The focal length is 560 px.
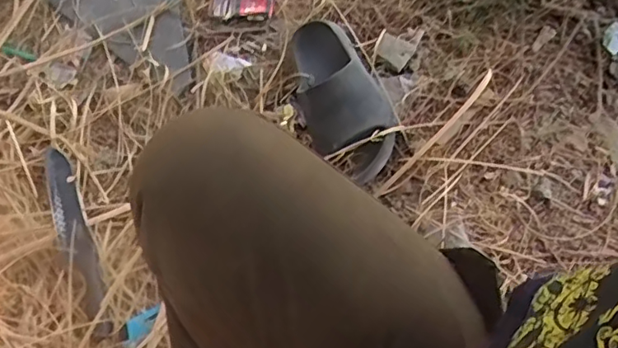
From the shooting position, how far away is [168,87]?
0.861 m

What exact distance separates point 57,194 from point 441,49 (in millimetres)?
611

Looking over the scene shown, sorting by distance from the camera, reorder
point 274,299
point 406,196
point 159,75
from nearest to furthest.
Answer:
point 274,299 → point 406,196 → point 159,75

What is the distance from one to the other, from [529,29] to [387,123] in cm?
28.2

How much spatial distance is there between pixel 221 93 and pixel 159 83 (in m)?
0.098

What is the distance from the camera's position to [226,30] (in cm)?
91.2

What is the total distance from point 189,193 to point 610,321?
245mm

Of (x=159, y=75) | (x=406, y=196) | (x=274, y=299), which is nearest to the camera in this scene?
(x=274, y=299)

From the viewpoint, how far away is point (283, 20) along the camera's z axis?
0.906 m

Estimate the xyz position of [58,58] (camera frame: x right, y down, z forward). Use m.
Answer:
(-0.406, -0.187, 0.908)

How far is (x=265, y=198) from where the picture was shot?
35.6cm

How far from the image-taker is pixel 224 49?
0.897m

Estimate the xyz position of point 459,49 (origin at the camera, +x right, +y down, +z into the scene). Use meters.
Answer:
(0.230, -0.191, 0.857)

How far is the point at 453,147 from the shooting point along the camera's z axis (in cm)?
81.2

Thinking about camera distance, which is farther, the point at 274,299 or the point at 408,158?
the point at 408,158

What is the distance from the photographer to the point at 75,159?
0.835 meters

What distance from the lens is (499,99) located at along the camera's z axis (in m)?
0.819

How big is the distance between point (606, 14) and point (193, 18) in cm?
62.2

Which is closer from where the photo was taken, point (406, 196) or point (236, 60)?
point (406, 196)

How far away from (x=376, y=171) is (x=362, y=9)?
0.291 meters

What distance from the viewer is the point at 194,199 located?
361mm

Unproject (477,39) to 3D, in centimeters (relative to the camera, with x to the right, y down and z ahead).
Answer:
(25.4, -20.2, 84.3)

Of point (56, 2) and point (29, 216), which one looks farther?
point (56, 2)
